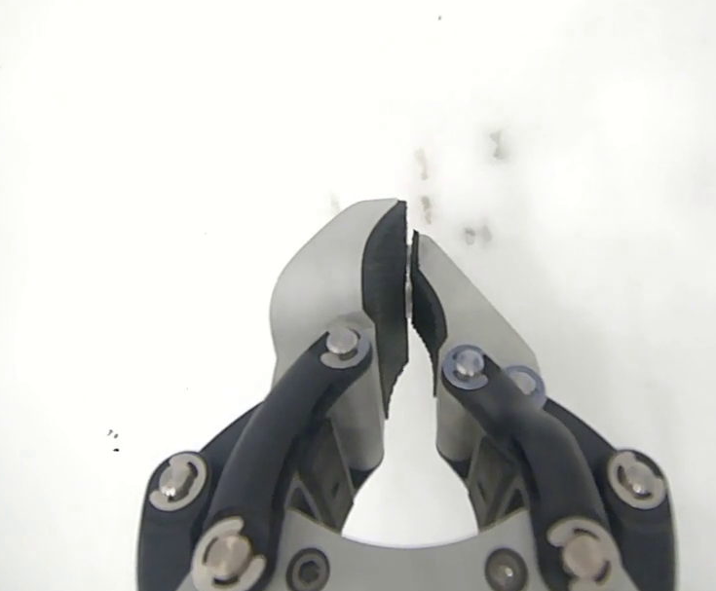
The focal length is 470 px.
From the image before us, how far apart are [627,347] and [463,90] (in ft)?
0.304

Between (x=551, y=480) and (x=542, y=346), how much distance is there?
0.083m

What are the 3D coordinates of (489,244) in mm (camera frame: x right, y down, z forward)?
(41, -16, 141)

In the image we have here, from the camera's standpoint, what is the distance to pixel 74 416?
24.3 cm

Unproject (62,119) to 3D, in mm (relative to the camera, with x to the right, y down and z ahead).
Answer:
(-124, -74, 201)

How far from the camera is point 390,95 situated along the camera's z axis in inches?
5.59

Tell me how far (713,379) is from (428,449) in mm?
94

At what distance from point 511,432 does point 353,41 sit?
127 millimetres

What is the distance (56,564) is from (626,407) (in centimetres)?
31.0

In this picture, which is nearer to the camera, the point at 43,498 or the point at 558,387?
the point at 558,387

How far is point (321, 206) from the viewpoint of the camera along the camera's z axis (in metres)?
0.161

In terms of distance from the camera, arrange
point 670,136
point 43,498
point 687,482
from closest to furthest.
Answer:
point 670,136 < point 687,482 < point 43,498

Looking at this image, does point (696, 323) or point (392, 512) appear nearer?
point (696, 323)

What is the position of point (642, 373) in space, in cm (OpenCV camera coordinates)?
(8.6, 2.4, 13.3)

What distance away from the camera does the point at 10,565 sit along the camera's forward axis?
306 mm

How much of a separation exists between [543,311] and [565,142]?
5.2 centimetres

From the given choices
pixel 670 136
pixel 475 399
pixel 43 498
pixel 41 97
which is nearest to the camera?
pixel 475 399

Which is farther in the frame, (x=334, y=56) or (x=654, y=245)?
(x=334, y=56)

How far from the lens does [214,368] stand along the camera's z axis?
200 millimetres

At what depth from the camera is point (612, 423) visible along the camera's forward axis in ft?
0.460

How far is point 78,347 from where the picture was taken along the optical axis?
9.07 inches

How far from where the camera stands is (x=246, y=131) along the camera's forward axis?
16.6 centimetres

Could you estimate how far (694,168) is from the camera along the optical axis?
0.370 ft
